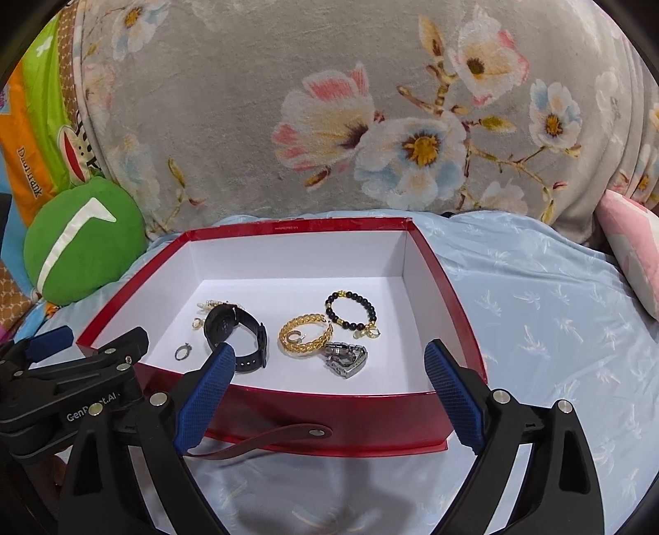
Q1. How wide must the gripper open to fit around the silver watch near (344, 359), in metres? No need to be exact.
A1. 0.04

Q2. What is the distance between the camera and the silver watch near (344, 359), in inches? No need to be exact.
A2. 9

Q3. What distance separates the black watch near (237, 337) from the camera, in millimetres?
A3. 271

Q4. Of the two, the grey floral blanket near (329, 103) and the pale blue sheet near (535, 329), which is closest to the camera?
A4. pale blue sheet

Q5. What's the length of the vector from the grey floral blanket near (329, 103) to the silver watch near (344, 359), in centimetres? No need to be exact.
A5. 38

